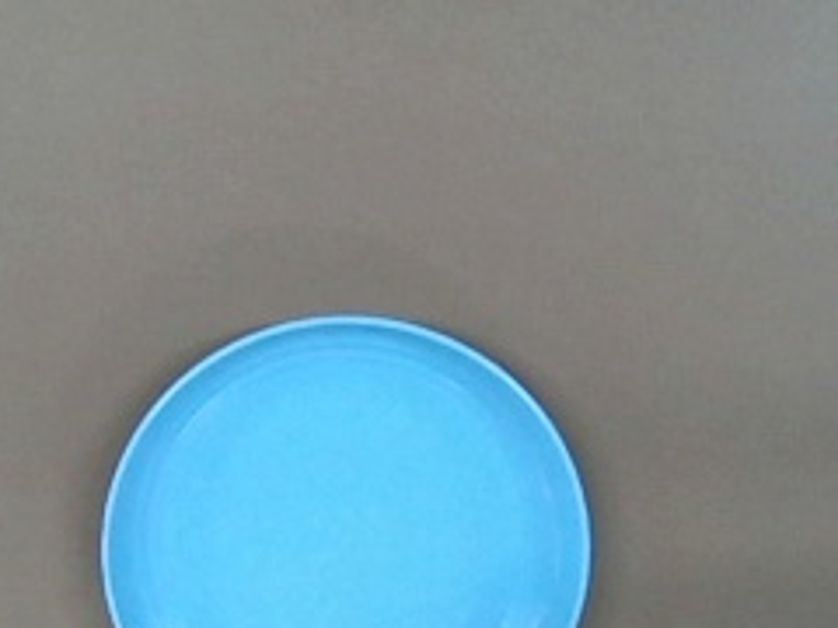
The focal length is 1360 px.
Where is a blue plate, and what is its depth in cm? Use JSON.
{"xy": [343, 539], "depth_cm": 56.6}
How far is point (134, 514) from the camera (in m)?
0.558
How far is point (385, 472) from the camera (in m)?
0.561
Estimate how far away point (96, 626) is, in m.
0.580
